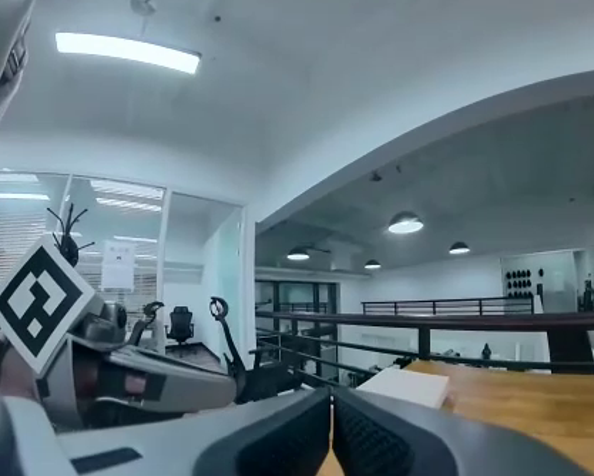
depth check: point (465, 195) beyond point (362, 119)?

yes

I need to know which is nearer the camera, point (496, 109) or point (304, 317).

point (496, 109)

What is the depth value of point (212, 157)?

approx. 2.85m

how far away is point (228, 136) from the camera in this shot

approx. 3.02m

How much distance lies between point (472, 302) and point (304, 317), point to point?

approx. 5.68m

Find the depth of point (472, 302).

approx. 4.68m

